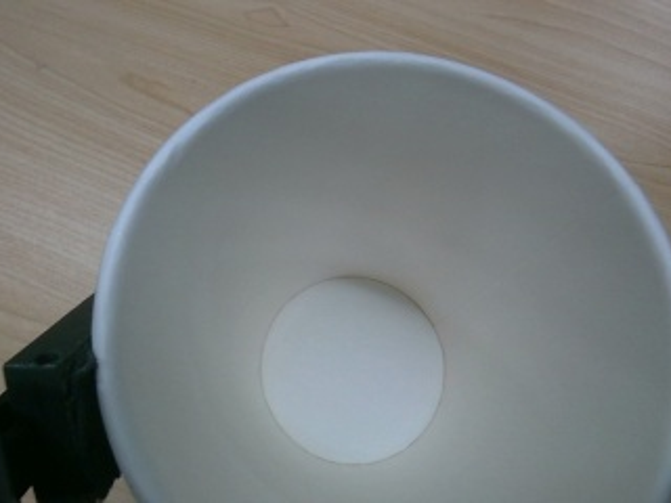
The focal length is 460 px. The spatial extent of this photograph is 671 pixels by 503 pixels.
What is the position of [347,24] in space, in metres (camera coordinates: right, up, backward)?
(0.005, 0.104, -0.207)

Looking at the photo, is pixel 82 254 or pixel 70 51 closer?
pixel 82 254

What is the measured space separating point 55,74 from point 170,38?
5.0 cm

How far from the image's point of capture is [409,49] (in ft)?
0.666

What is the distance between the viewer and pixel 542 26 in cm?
21.2

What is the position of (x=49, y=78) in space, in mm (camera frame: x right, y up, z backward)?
(-119, 72, -190)

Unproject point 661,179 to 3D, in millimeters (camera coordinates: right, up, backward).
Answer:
(133, 30, -183)

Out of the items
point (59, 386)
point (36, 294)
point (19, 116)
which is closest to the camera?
point (59, 386)

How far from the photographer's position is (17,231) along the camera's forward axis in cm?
16.5

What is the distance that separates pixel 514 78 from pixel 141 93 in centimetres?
16.0

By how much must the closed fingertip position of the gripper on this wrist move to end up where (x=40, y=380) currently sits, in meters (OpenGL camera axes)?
(-0.048, -0.010, 0.054)

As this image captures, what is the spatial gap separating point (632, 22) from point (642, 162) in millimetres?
82

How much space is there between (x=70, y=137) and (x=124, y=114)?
0.074 feet

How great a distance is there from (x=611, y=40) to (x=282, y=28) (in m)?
0.154

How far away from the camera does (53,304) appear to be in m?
0.155

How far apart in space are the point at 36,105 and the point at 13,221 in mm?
52

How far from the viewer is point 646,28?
21.4cm

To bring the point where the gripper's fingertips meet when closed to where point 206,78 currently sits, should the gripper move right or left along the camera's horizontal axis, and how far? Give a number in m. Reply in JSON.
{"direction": "left", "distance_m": 0.065}

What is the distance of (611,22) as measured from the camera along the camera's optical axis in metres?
0.215

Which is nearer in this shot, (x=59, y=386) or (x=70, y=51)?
(x=59, y=386)

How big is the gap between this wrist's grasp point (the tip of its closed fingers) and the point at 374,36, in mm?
139

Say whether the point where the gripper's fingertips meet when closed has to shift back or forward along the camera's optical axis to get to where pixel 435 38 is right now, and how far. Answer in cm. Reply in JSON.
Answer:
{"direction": "forward", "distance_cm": 9.4}

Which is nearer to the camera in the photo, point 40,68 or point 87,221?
point 87,221

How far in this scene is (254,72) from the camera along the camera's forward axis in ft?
0.640

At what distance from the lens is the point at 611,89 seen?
20.0 cm

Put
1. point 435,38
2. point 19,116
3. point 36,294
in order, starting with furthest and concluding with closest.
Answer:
point 435,38 > point 19,116 > point 36,294

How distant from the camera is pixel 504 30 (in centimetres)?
21.0
